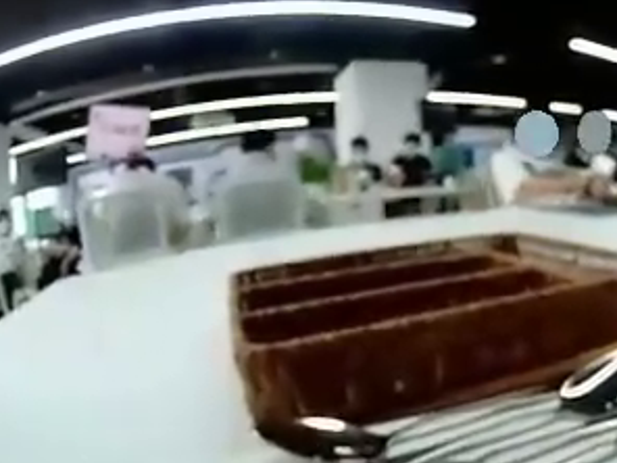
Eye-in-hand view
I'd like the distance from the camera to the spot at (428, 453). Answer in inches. 7.2 inches
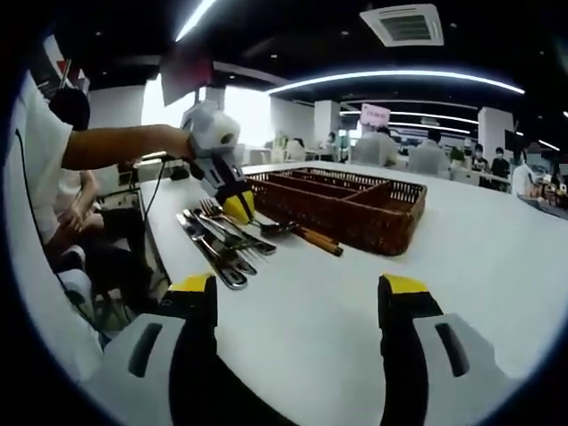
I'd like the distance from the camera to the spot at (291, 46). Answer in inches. 85.7 inches
